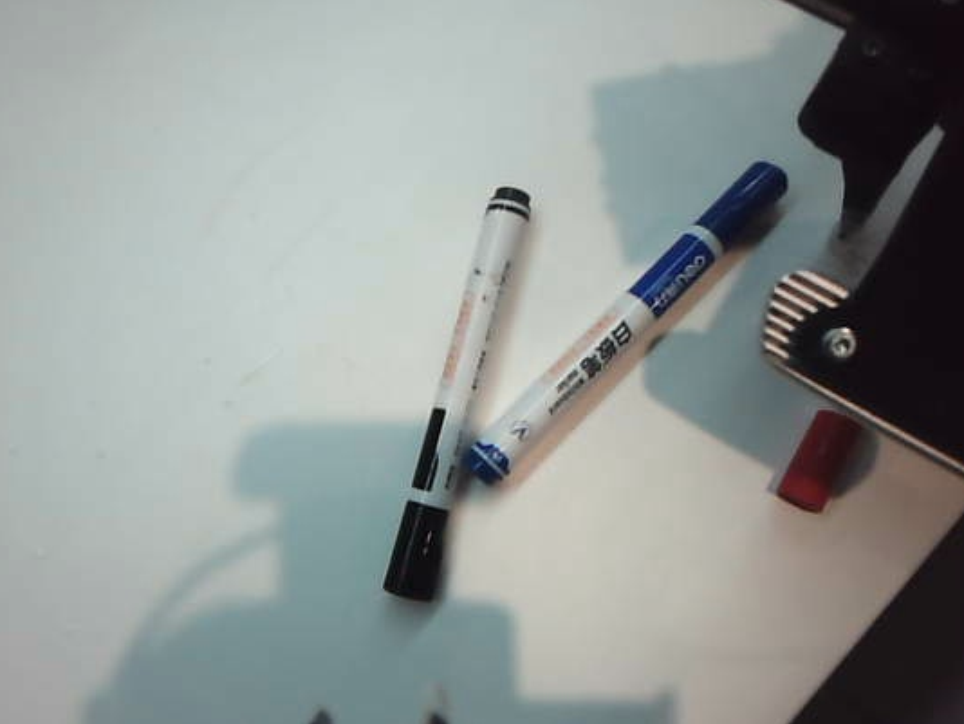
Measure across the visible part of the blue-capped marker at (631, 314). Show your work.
Physical size ~ 14.5 cm
Edges: (476, 474), (776, 167)
Size in the image = sqrt((776 - 476)**2 + (474 - 167)**2) = 429 px
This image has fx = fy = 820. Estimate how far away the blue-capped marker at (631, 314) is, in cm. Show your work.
Distance from the camera = focal length * physical size / size in the image = 820 * 14.5 / 429 = 27.7 cm
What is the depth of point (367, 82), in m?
0.31
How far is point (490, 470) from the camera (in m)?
0.27
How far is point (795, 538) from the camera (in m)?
0.28
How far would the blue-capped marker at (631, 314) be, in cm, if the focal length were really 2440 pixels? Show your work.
Distance from the camera = focal length * physical size / size in the image = 2440 * 14.5 / 429 = 82.5 cm
